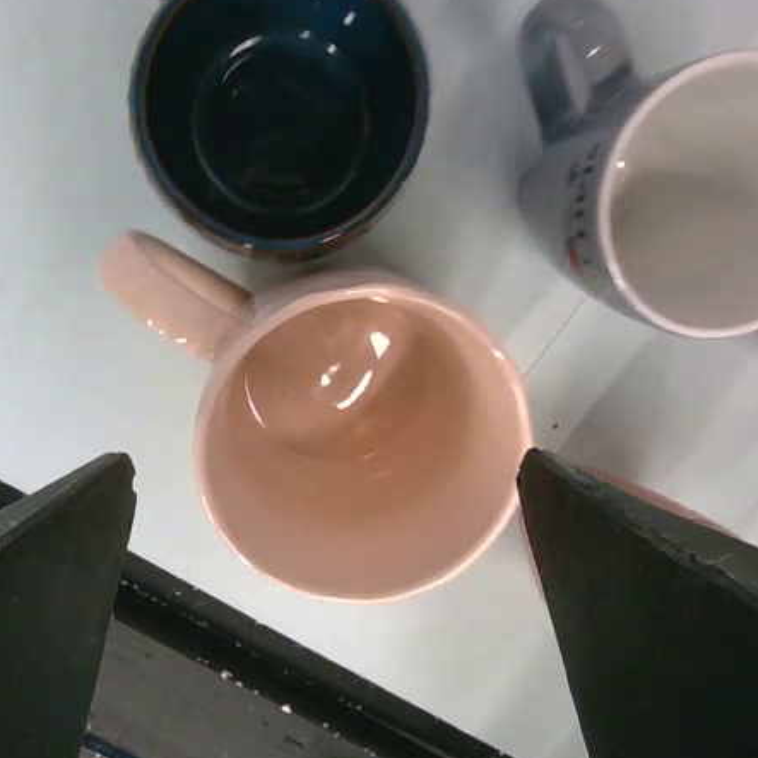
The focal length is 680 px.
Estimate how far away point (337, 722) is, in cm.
29.9
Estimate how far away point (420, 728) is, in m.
0.309
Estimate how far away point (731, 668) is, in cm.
7.2
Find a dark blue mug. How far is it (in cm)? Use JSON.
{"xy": [279, 91], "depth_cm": 22.2}
